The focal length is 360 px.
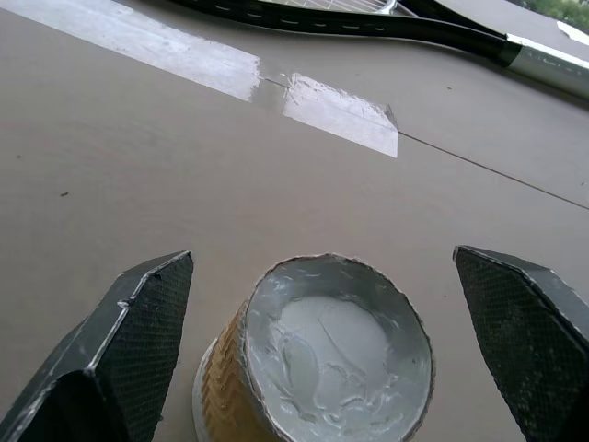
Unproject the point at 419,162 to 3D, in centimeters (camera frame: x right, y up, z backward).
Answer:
(9.0, 4.1, -25.2)

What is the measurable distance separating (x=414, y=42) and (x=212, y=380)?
1.227 ft

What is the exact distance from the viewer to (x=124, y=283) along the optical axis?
7.3cm

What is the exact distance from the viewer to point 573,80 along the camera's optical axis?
0.361 m

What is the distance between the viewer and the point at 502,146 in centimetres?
29.0

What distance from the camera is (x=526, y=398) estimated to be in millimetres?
70

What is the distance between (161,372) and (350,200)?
0.507 ft

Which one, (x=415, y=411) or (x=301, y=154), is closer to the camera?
(x=415, y=411)

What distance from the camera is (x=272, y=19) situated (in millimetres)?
287

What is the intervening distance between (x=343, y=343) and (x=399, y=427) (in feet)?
0.076

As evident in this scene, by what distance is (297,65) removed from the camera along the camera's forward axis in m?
0.283

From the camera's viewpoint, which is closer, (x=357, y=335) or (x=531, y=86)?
(x=357, y=335)

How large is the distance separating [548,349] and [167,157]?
0.175 meters

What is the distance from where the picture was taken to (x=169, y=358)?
8.1cm

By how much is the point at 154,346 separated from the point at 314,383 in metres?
0.039

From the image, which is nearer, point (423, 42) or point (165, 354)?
point (165, 354)

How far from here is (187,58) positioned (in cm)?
24.8

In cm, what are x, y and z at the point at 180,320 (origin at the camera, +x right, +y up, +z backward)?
(-2.7, -2.4, -8.9)

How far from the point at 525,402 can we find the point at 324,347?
0.144 ft

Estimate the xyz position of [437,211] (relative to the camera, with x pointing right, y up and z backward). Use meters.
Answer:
(0.093, 0.006, -0.228)

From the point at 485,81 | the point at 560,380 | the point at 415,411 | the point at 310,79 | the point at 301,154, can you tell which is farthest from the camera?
the point at 485,81

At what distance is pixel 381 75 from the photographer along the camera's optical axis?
1.012ft

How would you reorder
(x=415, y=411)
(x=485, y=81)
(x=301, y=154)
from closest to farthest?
(x=415, y=411), (x=301, y=154), (x=485, y=81)
